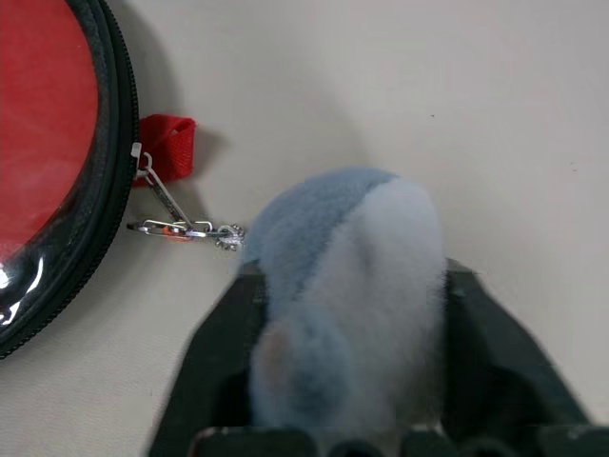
What is the distance between the camera and the small grey-white plush ball @ column 343, row 287 (cm)? Just the number. 7.0
Distance of point column 45, row 141 from the lens (cm)? Just the number. 11.6
quick q: point column 403, row 275 under 14cm from the cam? Write 1 for yes and 0 for no. 1
What distance separates point column 326, row 207 from the camera (cm)? Just the number. 8.2
Which of the two, point column 29, row 176 or point column 303, row 132, is further from the camera? point column 303, row 132
Now find how far point column 45, row 141 is from the small grey-white plush ball @ column 343, row 287. In cm, please. Just the number. 10.6
